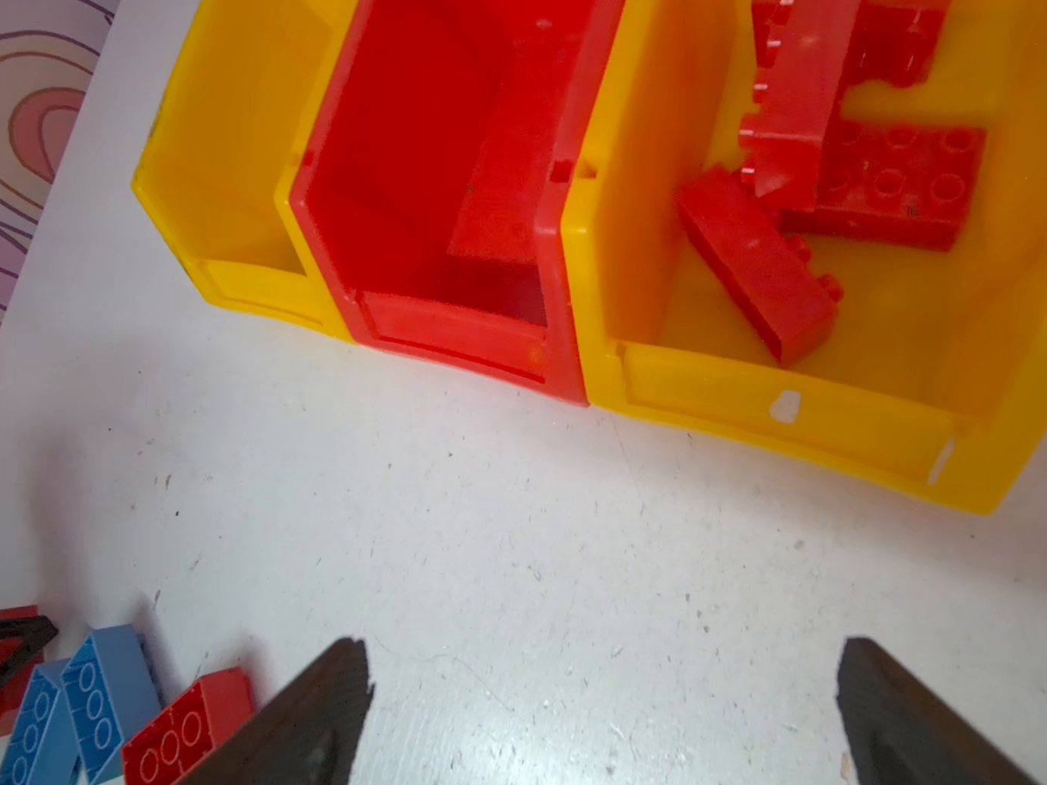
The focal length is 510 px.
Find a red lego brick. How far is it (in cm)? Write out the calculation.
Location: (211, 708)
Opposite edges: (125, 784), (247, 679)
Size in the image = √((247 − 125)² + (784 − 679)²) = 161 px
Actual size ≈ 7.4 cm
Distance from the camera = focal length × actual size ÷ size in the image = 510 × 7.4 ÷ 161 = 23.4 cm
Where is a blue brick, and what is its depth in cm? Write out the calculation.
Location: (105, 676)
Opposite edges: (70, 714), (156, 691)
Size in the image = √((156 − 70)² + (714 − 691)²) = 89 px
Actual size ≈ 4.6 cm
Distance from the camera = focal length × actual size ÷ size in the image = 510 × 4.6 ÷ 89 = 26.4 cm
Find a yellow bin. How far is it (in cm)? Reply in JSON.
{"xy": [267, 33], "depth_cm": 27.9}
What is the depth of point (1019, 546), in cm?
15.3
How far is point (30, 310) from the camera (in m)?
0.436
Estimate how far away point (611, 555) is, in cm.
20.0
